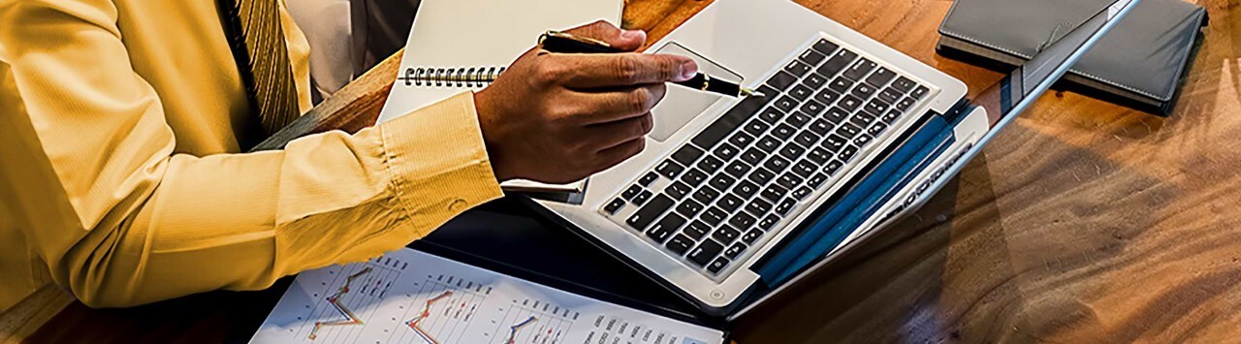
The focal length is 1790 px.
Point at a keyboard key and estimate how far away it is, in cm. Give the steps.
Position in the image: (732, 118)
Endpoints: (696, 144), (774, 88)
Apparent span = √((774 − 696)² + (144 − 88)²) = 96 px
True span ≈ 7.0 cm
Depth = focal length × true span / apparent span = 1790 × 7.0 / 96 = 130.5 cm
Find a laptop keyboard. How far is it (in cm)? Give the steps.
Position in the image: (766, 157)
Endpoints: (647, 238), (892, 70)
Apparent span = √((892 − 647)² + (238 − 70)²) = 297 px
True span ≈ 21.3 cm
Depth = focal length × true span / apparent span = 1790 × 21.3 / 297 = 128.4 cm
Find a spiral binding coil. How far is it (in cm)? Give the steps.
Position in the image: (451, 76)
Endpoints: (399, 78), (503, 71)
Apparent span = √((503 − 399)² + (78 − 71)²) = 104 px
True span ≈ 7.9 cm
Depth = focal length × true span / apparent span = 1790 × 7.9 / 104 = 136.0 cm
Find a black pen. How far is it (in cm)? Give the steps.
Position in the image: (601, 46)
Endpoints: (541, 36), (762, 96)
Apparent span = √((762 − 541)² + (96 − 36)²) = 229 px
True span ≈ 15.2 cm
Depth = focal length × true span / apparent span = 1790 × 15.2 / 229 = 118.8 cm
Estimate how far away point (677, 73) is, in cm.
114.4
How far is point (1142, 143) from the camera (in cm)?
131.5
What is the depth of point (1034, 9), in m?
1.390
